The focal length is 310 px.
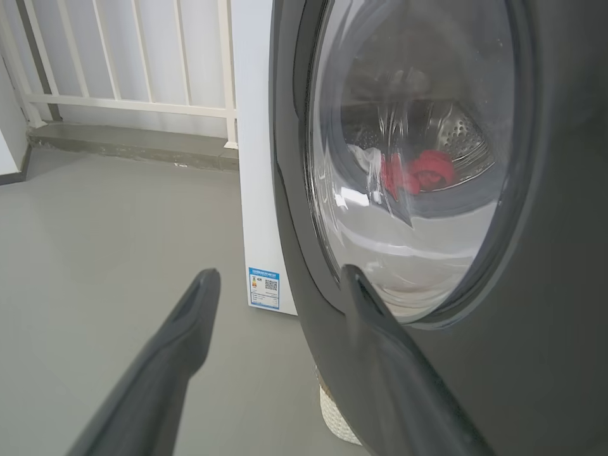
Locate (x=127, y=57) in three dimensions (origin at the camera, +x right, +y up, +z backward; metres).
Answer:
(-0.674, 0.653, -1.131)

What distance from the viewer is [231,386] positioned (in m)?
0.56

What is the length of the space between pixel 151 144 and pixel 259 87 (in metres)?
1.07

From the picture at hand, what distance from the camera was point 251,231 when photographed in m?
0.57

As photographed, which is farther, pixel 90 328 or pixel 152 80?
pixel 152 80

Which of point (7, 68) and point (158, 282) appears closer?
point (158, 282)

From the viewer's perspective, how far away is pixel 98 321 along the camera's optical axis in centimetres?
65.6

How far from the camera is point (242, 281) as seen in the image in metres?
0.78

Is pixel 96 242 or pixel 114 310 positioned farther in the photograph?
pixel 96 242

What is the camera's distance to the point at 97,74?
1.19m

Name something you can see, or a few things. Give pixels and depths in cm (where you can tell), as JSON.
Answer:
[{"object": "white railing", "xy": [147, 106], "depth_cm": 122.0}, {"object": "clothes", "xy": [416, 175]}]

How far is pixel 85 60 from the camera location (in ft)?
3.82

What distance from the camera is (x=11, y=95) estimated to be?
119.9 centimetres

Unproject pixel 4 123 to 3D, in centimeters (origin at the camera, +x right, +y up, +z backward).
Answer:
(-116.6, 40.9, -111.2)

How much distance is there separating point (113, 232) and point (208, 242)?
303 millimetres

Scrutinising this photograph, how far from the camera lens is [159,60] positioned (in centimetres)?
112.1

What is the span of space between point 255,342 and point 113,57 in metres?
1.21

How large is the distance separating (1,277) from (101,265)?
9.72 inches
